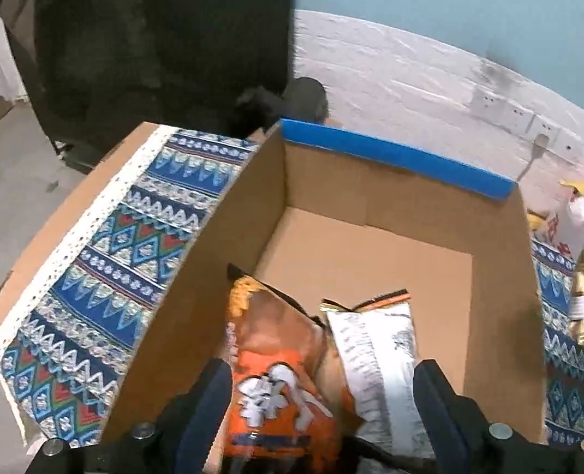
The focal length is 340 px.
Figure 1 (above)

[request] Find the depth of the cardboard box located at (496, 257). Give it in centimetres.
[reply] 25.5 centimeters
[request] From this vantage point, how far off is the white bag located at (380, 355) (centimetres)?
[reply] 22.2 centimeters
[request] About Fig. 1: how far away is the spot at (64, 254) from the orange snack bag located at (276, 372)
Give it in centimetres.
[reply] 31.1 centimeters
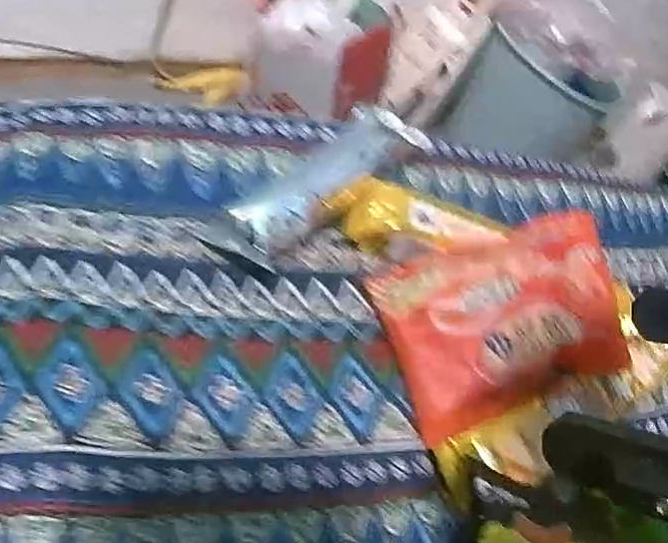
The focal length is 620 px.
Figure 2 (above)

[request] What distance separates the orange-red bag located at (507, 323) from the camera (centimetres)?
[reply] 32.5 centimeters
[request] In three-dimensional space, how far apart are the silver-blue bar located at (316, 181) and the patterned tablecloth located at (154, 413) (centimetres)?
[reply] 15.3 centimeters
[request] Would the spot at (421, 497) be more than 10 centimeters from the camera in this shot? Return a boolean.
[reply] true
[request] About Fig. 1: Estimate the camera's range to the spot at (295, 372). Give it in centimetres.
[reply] 18.2 centimeters
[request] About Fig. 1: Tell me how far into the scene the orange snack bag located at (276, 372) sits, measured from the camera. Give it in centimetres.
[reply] 17.9 centimeters
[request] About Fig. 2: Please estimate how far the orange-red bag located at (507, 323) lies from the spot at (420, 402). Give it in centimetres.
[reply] 6.5 centimeters
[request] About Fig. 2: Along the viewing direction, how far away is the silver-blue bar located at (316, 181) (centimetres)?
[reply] 33.4 centimeters
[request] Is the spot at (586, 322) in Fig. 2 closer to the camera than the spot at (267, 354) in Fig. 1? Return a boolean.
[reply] false
